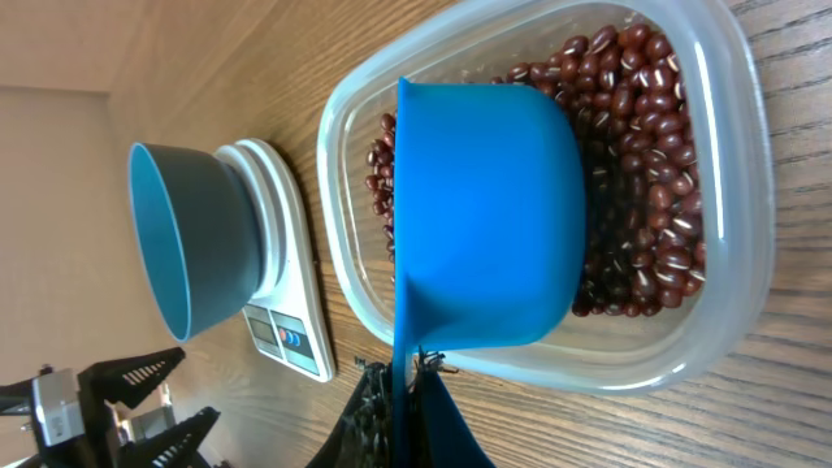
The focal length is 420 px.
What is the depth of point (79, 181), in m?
0.961
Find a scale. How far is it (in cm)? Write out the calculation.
Pixel: (284, 312)
Edges: (251, 139), (294, 369)
Size in the image = √((294 - 251)² + (369 - 139)²) = 234 px
True size ≈ 21.8 cm
Depth = focal length · true size / size in the image = 420 · 21.8 / 234 = 39.1 cm
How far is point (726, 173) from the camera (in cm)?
8.4
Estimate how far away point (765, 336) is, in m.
0.144
